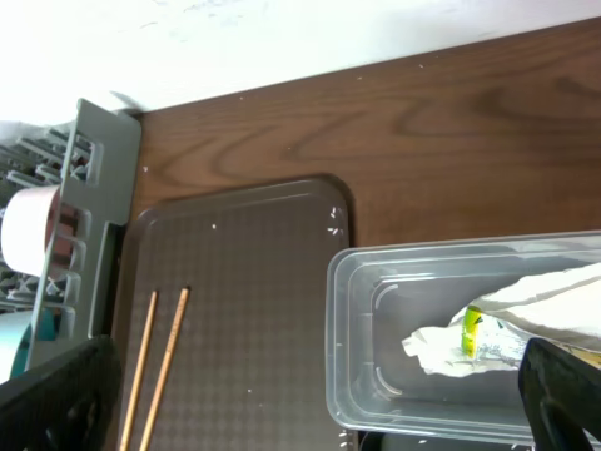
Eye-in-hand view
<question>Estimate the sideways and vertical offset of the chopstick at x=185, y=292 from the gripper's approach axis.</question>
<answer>left 15.5 cm / down 20.3 cm</answer>
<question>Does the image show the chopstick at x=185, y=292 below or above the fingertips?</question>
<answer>above</answer>
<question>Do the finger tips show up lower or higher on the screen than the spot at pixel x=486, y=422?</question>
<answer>higher</answer>
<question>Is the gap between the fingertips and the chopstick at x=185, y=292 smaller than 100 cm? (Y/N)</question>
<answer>Y</answer>
